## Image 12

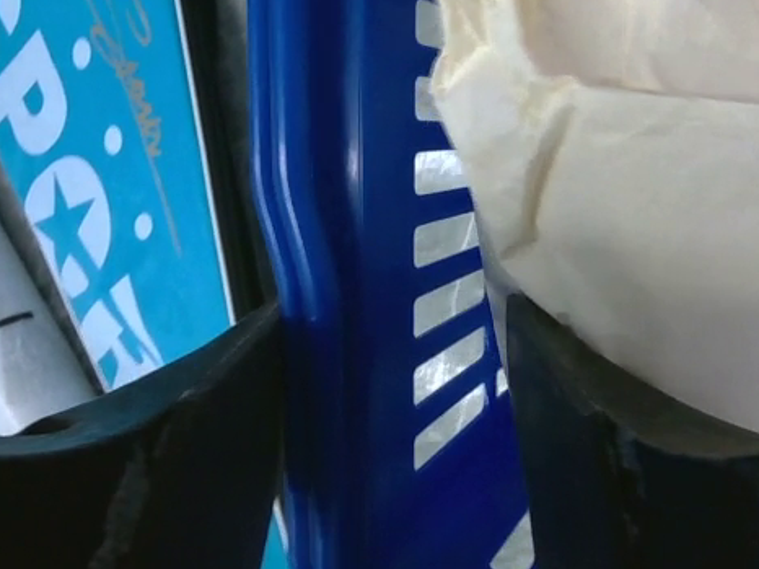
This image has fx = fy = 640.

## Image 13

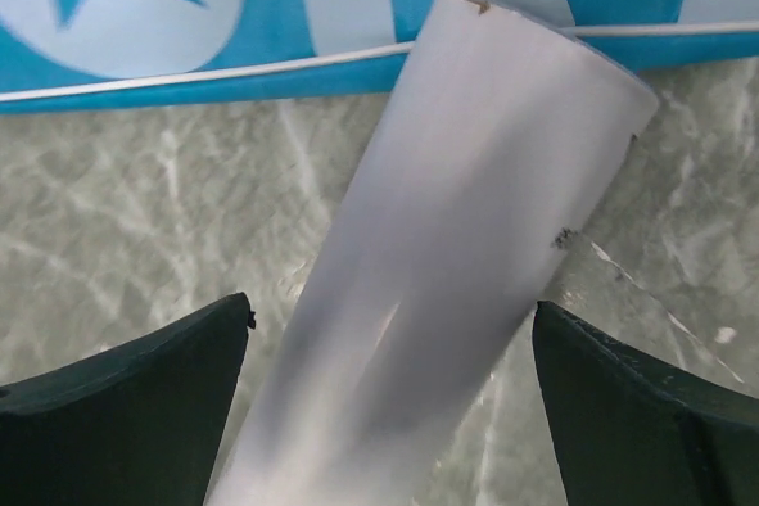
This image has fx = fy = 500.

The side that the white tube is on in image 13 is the right.
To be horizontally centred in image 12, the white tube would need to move right.
